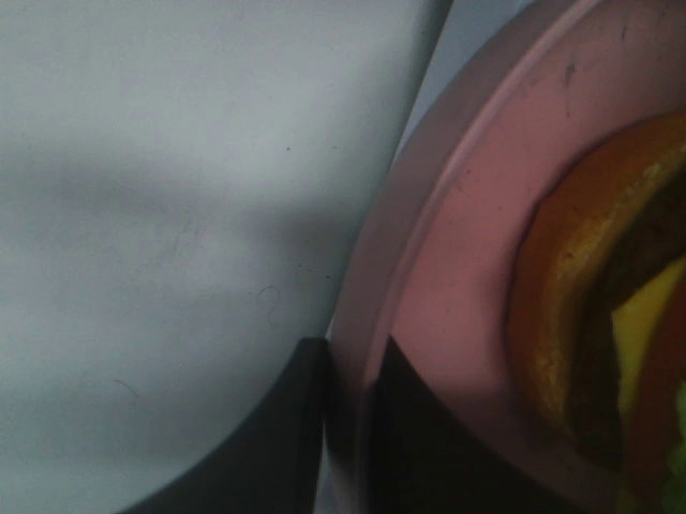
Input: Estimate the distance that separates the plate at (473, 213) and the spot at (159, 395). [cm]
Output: About 12.6 cm
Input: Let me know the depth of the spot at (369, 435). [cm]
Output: About 9.5 cm
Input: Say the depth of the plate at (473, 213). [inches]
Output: About 4.6 in
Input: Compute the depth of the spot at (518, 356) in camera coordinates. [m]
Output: About 0.133 m
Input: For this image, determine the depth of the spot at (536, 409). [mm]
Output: About 139 mm
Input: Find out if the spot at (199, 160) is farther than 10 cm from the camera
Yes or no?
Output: Yes
